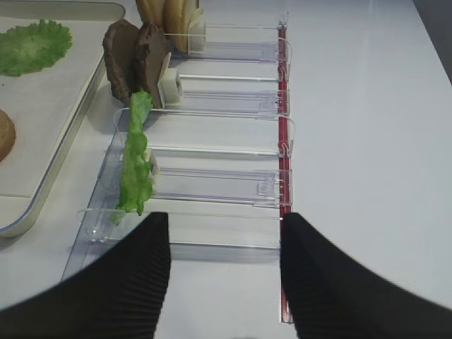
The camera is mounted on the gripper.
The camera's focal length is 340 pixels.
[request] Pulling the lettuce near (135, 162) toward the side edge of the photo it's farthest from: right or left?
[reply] right
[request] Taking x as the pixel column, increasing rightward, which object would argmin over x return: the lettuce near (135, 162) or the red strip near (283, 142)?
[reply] the lettuce
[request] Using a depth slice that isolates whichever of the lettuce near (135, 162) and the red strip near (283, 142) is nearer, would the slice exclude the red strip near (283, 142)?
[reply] yes
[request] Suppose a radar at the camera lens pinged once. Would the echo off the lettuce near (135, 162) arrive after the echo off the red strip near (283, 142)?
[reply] no
